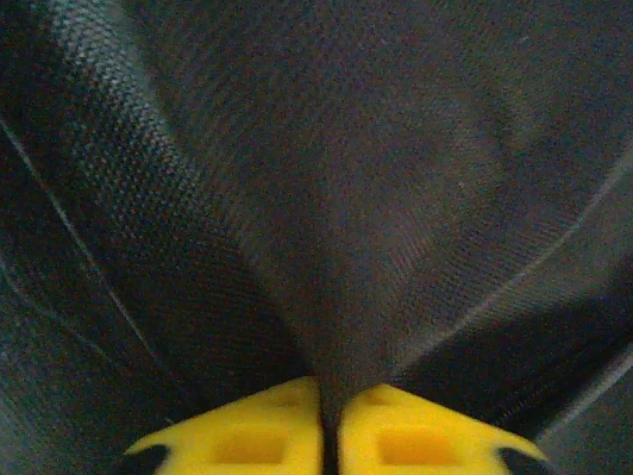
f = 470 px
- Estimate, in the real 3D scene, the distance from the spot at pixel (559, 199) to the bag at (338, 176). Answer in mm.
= 67
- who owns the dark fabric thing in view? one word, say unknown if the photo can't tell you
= Unknown
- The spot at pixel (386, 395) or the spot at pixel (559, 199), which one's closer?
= spot at pixel (386, 395)
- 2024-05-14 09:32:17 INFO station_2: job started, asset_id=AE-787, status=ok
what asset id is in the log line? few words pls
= Asset ID AE-787
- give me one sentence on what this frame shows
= A close-up of dark woven fabric with folds and seams, gathered between two yellow gripper fingers at the bottom edge.
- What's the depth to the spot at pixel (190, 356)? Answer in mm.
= 88
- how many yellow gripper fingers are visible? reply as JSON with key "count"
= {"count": 2}
